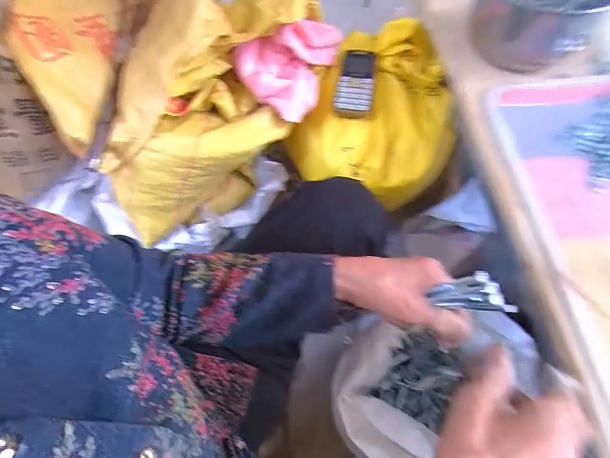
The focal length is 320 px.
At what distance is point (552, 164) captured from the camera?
1.228ft

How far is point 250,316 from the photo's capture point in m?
0.333

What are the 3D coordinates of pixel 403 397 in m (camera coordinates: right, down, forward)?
(0.170, 0.291, 0.553)

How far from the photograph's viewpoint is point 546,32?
0.415m

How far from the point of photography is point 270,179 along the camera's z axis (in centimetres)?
58.2

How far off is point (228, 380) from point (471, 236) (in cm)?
51.6

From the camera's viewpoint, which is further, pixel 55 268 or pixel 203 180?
pixel 203 180

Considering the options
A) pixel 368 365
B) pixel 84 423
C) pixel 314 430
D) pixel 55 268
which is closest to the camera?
pixel 84 423

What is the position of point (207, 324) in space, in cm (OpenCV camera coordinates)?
(-10.2, 10.0, 33.5)

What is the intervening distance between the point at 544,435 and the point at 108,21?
685mm

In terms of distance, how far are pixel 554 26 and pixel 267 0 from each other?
0.379 meters

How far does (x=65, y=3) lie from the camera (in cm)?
43.0

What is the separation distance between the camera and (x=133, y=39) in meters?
0.450

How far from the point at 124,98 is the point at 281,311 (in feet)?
1.153

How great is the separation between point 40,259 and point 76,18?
414 mm

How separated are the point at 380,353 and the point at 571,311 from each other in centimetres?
23.1

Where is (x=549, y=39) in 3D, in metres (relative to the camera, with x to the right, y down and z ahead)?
(0.325, -0.251, 0.425)

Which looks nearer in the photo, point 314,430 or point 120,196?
point 120,196

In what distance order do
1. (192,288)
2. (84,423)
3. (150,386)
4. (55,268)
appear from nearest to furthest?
(84,423), (55,268), (150,386), (192,288)

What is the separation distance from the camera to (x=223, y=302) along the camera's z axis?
322mm

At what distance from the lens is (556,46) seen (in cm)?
43.4

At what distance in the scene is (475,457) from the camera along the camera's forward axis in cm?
20.4
